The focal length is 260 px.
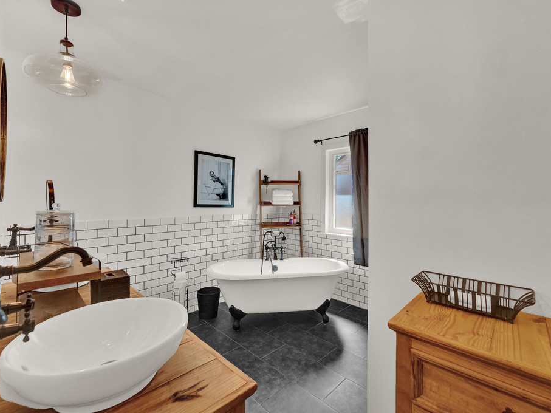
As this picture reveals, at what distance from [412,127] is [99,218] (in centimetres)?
278

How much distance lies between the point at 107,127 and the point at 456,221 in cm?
301

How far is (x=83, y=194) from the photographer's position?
2.43 meters

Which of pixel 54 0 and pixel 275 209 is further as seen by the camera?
pixel 275 209

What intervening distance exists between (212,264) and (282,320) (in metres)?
1.10

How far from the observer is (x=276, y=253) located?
3.70 meters

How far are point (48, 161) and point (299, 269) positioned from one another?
2.91 m

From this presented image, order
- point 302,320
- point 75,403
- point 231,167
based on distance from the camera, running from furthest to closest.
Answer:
point 231,167 → point 302,320 → point 75,403

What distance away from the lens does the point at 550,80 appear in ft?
3.39

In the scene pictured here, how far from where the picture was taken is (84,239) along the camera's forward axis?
243 centimetres

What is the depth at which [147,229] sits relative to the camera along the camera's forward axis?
2882 millimetres

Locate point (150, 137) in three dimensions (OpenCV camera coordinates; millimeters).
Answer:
(-1400, -775, 2880)

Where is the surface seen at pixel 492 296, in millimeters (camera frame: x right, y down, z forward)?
(856, 353, 1022)

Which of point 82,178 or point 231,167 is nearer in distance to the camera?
point 82,178

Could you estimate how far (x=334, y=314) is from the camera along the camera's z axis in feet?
10.7

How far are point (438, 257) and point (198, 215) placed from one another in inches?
108

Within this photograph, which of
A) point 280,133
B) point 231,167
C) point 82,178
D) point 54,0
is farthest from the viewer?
point 280,133

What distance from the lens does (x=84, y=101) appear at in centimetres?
245

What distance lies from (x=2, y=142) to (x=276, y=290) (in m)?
2.46

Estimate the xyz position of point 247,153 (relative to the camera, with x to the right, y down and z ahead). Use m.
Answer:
(-0.42, -0.80, 3.86)

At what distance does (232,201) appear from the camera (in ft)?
12.2

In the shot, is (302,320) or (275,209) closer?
(302,320)

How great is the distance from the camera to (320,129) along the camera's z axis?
3848 mm
